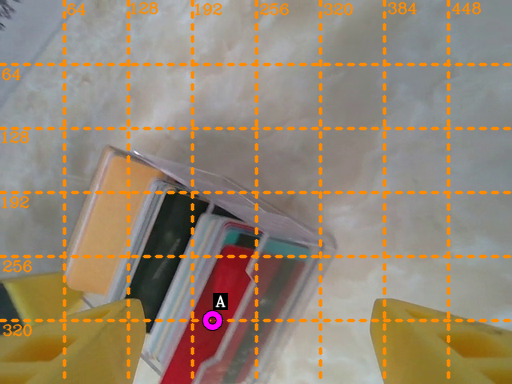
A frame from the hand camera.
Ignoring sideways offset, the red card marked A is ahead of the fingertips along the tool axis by 1.5 in.
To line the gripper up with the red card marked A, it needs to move 0.8 in left.
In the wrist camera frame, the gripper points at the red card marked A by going down.
